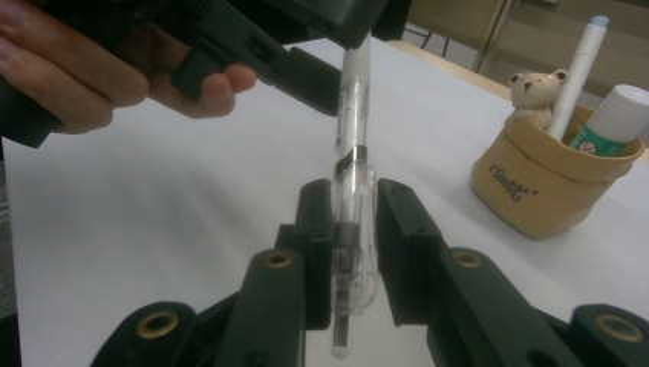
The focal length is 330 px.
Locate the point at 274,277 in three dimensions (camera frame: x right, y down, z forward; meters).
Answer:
(-0.009, 0.018, 0.064)

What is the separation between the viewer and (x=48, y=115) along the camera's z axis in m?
0.150

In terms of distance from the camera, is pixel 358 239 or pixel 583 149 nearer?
pixel 358 239

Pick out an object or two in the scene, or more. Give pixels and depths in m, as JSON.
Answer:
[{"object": "glue stick", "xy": [611, 115], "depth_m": 0.197}, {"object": "white marker", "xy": [574, 75], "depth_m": 0.231}, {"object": "frosted white pen", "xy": [352, 107], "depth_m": 0.100}]

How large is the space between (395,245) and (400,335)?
12.8 cm

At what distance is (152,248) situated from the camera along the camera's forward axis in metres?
0.208

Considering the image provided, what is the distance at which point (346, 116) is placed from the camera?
3.90 inches

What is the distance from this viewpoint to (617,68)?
4.301 feet

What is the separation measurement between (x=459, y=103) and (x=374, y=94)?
10.7 cm

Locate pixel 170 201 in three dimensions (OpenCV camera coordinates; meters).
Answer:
(-0.111, 0.013, 0.239)

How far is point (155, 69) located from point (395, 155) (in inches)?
8.20

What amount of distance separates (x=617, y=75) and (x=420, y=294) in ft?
5.762

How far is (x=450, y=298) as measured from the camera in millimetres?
62

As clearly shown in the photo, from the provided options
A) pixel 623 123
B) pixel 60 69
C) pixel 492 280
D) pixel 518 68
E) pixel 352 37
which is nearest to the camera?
pixel 492 280

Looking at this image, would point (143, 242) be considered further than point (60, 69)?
Yes

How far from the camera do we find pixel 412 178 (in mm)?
286

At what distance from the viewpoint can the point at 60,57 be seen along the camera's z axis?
5.55 inches

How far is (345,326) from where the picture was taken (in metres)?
0.078
